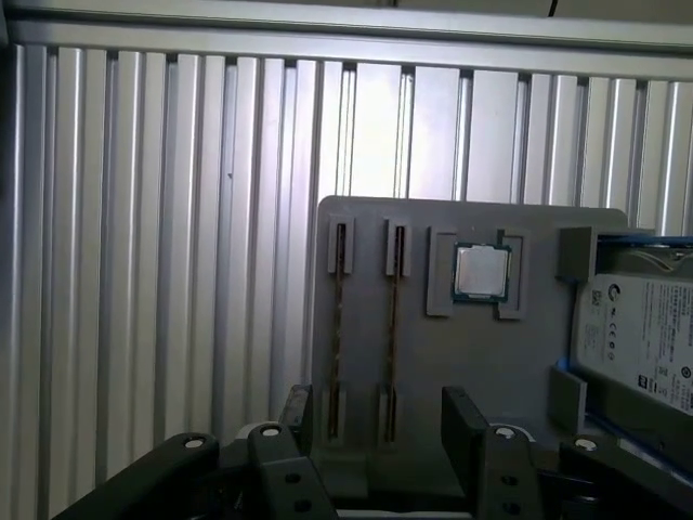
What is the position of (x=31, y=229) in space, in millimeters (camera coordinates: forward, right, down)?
(291, -217, -24)

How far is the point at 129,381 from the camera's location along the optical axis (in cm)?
29.5

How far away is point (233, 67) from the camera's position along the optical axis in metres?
0.289

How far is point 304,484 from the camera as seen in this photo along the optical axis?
0.082m

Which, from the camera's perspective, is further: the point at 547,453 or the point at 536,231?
the point at 536,231

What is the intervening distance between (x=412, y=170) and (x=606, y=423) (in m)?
0.191

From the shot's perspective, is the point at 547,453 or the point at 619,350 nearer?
the point at 547,453

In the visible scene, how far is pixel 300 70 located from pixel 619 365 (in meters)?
0.264

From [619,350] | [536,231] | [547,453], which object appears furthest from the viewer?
[536,231]

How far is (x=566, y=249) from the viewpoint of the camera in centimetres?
27.1

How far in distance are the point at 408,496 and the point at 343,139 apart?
0.238 metres

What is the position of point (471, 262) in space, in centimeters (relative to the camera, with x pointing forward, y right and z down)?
(27.1, 7.9, -0.1)

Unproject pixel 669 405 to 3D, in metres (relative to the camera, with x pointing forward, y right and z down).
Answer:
(0.198, 0.151, 0.066)

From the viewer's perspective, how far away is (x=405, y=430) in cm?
28.8

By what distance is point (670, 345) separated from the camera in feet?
0.653

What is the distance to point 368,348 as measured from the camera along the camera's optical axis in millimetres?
285

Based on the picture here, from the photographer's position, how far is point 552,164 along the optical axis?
286 mm

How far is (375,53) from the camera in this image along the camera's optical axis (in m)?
0.285

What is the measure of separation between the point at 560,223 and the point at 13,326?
0.379 metres

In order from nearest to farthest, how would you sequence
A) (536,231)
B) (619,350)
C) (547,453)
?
1. (547,453)
2. (619,350)
3. (536,231)

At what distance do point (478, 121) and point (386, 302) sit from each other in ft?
0.446

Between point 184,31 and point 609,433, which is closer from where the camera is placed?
point 609,433

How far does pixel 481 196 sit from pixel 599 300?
96mm
